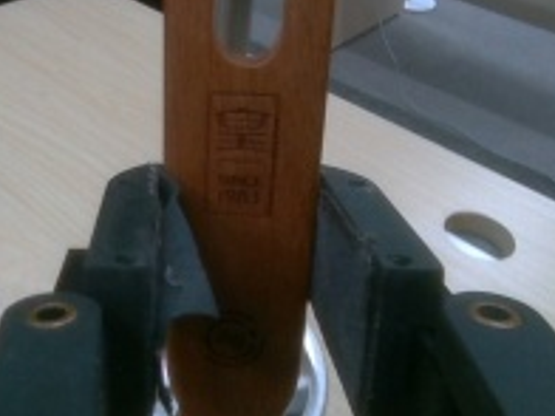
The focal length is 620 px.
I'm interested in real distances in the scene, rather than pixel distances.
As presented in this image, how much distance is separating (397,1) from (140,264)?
1.729 metres

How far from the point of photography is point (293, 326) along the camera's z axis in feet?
0.327

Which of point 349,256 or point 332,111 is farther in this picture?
point 332,111

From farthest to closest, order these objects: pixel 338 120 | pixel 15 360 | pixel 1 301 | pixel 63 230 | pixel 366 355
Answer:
1. pixel 338 120
2. pixel 63 230
3. pixel 1 301
4. pixel 366 355
5. pixel 15 360

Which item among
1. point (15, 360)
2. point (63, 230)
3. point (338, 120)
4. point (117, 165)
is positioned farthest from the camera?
point (338, 120)

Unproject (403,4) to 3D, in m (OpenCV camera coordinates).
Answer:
(0.334, -0.553, 1.710)

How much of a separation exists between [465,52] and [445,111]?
1.078 ft

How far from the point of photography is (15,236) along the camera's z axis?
0.398 metres

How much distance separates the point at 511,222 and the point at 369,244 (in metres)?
0.449

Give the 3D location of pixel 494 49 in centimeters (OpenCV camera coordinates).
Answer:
(57.9, -43.4, 176.3)

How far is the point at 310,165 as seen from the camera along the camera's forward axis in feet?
0.306

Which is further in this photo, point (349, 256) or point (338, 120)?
point (338, 120)

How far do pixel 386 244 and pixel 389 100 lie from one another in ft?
4.736

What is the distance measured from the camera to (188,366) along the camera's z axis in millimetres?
98

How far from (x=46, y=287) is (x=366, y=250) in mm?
333

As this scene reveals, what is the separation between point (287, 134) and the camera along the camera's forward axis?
9.1cm

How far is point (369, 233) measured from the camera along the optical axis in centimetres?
8.4

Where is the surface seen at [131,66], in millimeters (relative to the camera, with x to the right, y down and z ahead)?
(-143, -139, 584)

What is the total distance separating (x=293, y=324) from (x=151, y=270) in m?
0.033

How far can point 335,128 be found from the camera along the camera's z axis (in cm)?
55.9

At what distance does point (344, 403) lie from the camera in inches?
13.86

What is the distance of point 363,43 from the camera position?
1.673 metres

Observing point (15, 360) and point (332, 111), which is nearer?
point (15, 360)
